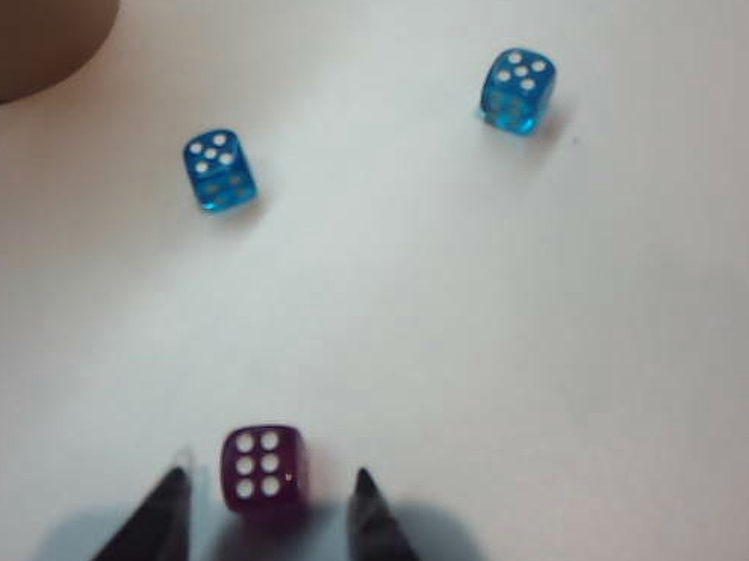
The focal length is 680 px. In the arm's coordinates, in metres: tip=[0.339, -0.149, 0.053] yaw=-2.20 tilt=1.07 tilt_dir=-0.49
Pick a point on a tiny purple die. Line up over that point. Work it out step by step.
Tiny purple die: at (264, 457)
Spot straight below the gripper: (286, 506)
Error right in the picture ≈ -0.004 m
Error up in the picture ≈ 0.007 m
Picture right, in the arm's axes = (cos(yaw), sin(yaw)) = (cos(-2.20), sin(-2.20)) = (-0.589, -0.808)
Picture up, in the arm's axes = (-sin(yaw), cos(yaw)) = (0.808, -0.589)
Move = error right × picture right + error up × picture up = -0.004 × (-0.589, -0.808) + 0.007 × (0.808, -0.589) = (0.008, -0.001) m
Goal = tip + move = (0.339, -0.149) + (0.008, -0.001) = (0.347, -0.150) m
Length of the move = √(0.008² + (-0.001)²) = 0.008 m
Lined up before the move (within 0.02 m)? 0.008 < 0.02, so yes
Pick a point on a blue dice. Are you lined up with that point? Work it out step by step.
Blue dice: at (217, 165)
Spot straight below the gripper: (286, 506)
Error right in the picture ≈ -0.016 m
Error up in the picture ≈ 0.061 m
Picture right, in the arm's axes = (cos(yaw), sin(yaw)) = (cos(-2.20), sin(-2.20)) = (-0.589, -0.808)
Picture up, in the arm's axes = (-sin(yaw), cos(yaw)) = (0.808, -0.589)
Move = error right × picture right + error up × picture up = -0.016 × (-0.589, -0.808) + 0.061 × (0.808, -0.589) = (0.059, -0.023) m
Goal = tip + move = (0.339, -0.149) + (0.059, -0.023) = (0.398, -0.172) m
Length of the move = √(0.059² + (-0.023)²) = 0.063 m
Lined up (within 0.02 m)? 0.063 ≥ 0.02, so no
